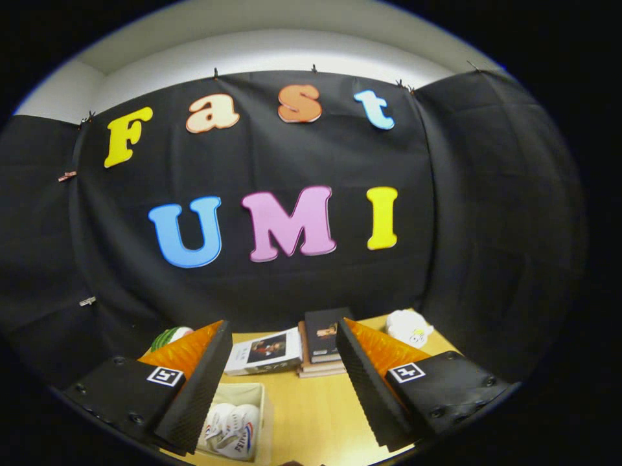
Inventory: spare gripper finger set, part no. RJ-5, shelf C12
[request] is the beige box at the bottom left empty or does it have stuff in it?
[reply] It has white items with coloured markings in it.
[request] please estimate depth for the white plush toy at pixel (407, 329)
Use inches.
[reply] About 22.1 inches.
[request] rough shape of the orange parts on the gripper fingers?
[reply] triangular, like wedges
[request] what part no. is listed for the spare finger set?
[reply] The part number listed is RJ-5.
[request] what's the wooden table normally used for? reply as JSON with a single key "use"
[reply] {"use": "supporting objects on a flat surface"}
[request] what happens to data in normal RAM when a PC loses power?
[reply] It's lost, because normal RAM is volatile.
